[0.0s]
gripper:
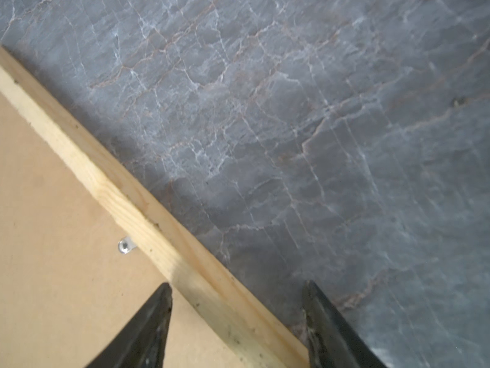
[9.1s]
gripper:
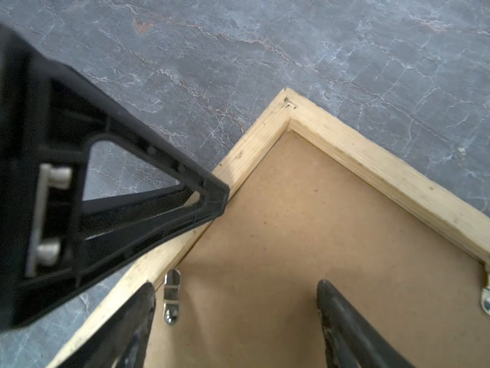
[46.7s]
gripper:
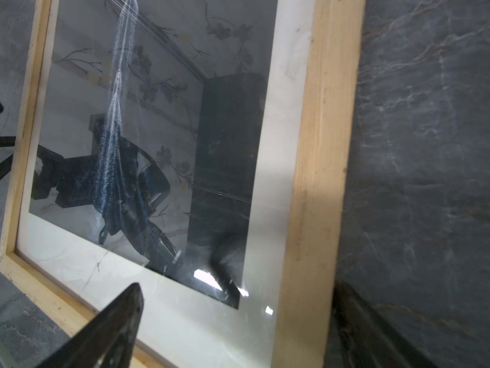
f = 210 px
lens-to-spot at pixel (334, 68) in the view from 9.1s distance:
14.8 centimeters
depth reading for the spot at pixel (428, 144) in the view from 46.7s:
9.0 centimeters
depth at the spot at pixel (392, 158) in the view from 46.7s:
9.4 centimeters
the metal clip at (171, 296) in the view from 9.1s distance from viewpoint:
10.7 centimeters
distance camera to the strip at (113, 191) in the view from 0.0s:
10.6 centimeters
